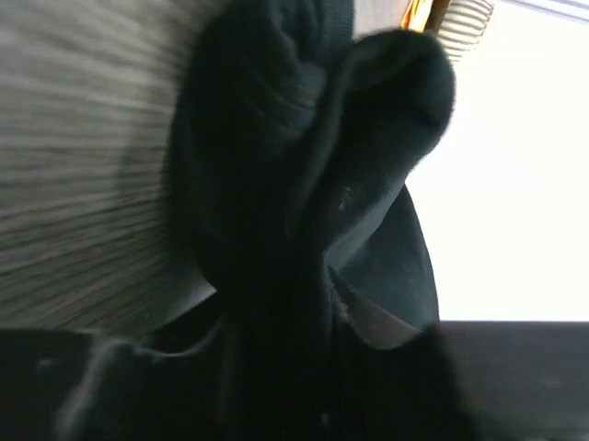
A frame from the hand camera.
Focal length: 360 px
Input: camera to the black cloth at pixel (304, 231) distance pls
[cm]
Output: 9.2
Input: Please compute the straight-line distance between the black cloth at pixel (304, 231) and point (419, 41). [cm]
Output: 5.8
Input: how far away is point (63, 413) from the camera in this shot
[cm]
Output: 2.9
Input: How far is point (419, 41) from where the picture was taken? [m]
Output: 0.093
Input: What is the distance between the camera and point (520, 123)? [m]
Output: 0.702
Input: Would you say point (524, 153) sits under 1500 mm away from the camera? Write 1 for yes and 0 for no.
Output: 1
